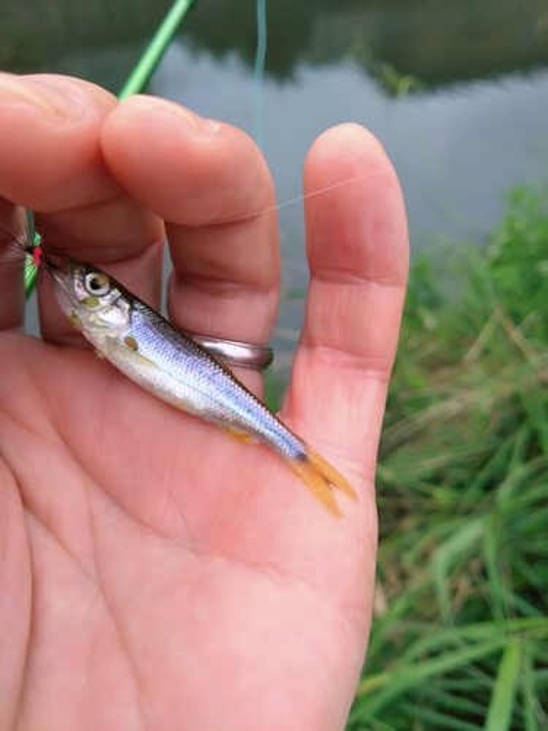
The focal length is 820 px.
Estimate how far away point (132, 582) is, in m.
0.13
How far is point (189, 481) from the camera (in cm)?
13.6
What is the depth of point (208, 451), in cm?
13.9
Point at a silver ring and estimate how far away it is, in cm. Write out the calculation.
Location: (236, 351)
Edge pixels: (183, 332), (271, 361)
Apparent span = √((271 - 183)² + (361 - 332)²) = 93 px
Real span ≈ 1.7 cm
Distance = focal length × real span / apparent span = 820 × 1.7 / 93 = 15.0 cm
